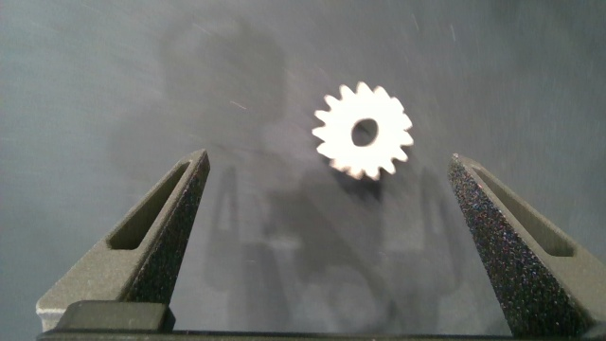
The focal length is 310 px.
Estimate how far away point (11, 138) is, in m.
0.16
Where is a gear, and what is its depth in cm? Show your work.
Pixel: (369, 104)
Endpoints: (327, 104), (400, 160)
Size in pixels = √((400 - 327)² + (160 - 104)²) = 92 px
Actual size ≈ 4.2 cm
Distance = focal length × actual size / size in pixels = 310 × 4.2 / 92 = 14.2 cm
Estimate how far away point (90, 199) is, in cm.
16.2
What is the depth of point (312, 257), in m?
0.16
